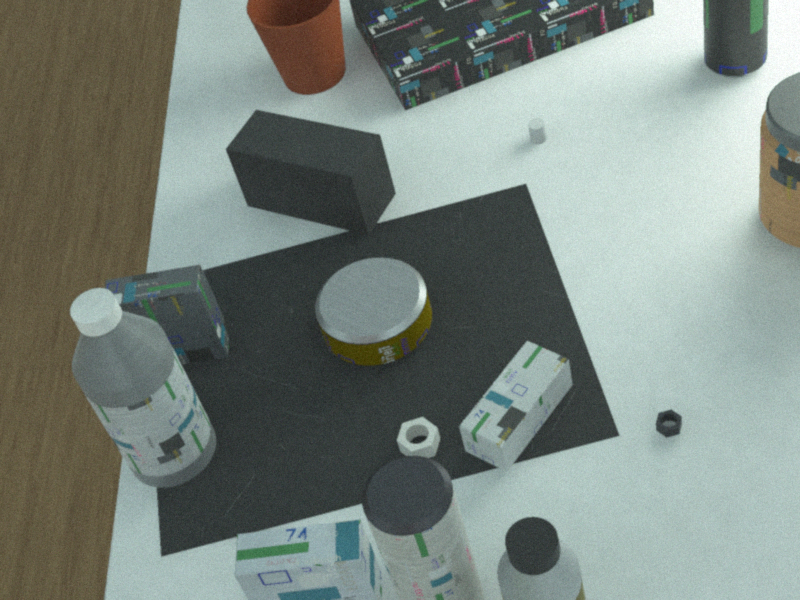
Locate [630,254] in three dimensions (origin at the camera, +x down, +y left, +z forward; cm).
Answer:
(-3.5, -17.7, 100.8)

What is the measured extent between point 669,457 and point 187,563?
0.336 m

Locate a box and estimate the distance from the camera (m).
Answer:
[516,405], 0.895 m

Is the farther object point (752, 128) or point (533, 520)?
point (752, 128)

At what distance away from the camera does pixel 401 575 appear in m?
0.770

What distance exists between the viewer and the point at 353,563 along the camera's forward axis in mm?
801

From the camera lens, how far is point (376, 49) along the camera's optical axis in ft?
3.918

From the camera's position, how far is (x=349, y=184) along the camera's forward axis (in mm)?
1033

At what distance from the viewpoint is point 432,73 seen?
1.150m

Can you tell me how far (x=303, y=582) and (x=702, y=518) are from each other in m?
0.260

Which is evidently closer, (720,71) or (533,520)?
(533,520)

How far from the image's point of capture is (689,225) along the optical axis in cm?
101.6

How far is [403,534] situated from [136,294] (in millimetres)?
336

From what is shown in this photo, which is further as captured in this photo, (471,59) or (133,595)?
(471,59)

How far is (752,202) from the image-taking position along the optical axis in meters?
1.020

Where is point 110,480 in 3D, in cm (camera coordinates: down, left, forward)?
(28.8, 46.2, 209.2)

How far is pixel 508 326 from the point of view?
3.226ft

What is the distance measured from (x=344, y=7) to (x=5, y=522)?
3.817ft

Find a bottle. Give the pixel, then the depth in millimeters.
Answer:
(538,564), 723 millimeters
